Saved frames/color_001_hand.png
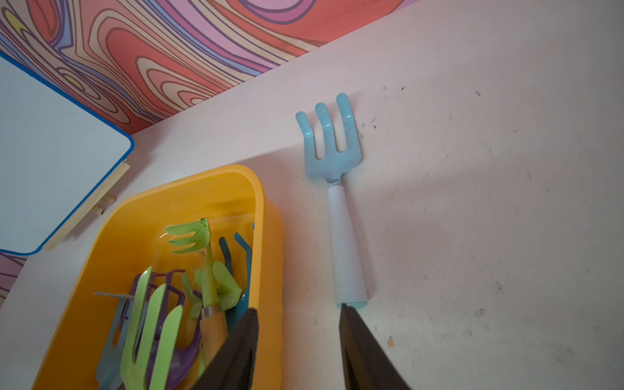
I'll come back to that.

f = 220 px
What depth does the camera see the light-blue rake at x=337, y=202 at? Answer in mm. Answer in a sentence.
It's about 211 millimetres away.
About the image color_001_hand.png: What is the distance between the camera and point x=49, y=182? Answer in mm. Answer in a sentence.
I'd estimate 369 millimetres.
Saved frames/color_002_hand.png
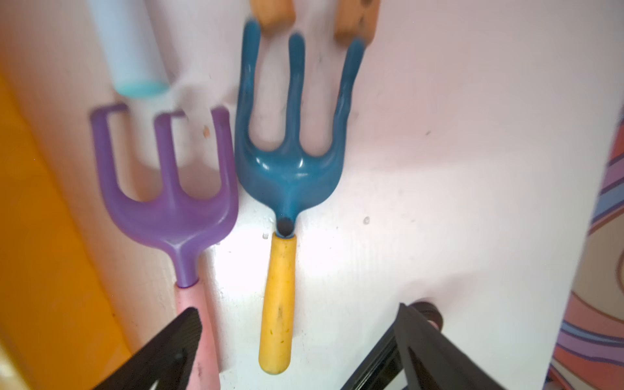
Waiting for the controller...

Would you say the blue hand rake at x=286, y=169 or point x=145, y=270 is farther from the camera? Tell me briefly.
Farther: point x=145, y=270
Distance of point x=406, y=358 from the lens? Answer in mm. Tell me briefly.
87 millimetres or so.
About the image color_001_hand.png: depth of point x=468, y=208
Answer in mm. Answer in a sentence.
That's 179 millimetres.
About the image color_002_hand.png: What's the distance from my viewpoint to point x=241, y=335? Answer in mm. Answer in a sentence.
The camera is 178 millimetres from point x=241, y=335.
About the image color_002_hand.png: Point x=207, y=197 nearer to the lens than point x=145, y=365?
nope
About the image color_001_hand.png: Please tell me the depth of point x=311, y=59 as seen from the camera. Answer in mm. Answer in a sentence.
I'd estimate 363 millimetres.
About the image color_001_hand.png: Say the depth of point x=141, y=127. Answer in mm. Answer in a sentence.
Point x=141, y=127 sits about 550 millimetres away.
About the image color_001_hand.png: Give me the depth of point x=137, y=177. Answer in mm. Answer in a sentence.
Point x=137, y=177 sits about 425 millimetres away.
